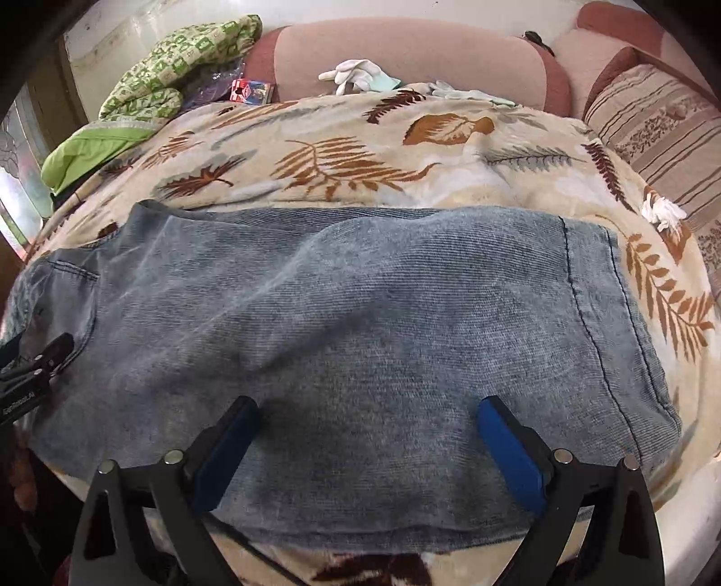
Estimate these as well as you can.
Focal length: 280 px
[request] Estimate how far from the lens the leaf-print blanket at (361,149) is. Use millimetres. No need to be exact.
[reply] Around 256 millimetres.
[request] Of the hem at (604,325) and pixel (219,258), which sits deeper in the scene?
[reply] Pixel (219,258).
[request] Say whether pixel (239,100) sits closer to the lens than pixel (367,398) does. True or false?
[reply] False.
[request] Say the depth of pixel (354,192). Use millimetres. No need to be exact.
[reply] Around 197 millimetres.
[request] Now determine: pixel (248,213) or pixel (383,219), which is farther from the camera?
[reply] Pixel (248,213).
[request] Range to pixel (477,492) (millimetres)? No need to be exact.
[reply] Around 86 millimetres.
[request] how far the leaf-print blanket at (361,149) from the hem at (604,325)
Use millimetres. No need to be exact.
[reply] Around 272 millimetres.
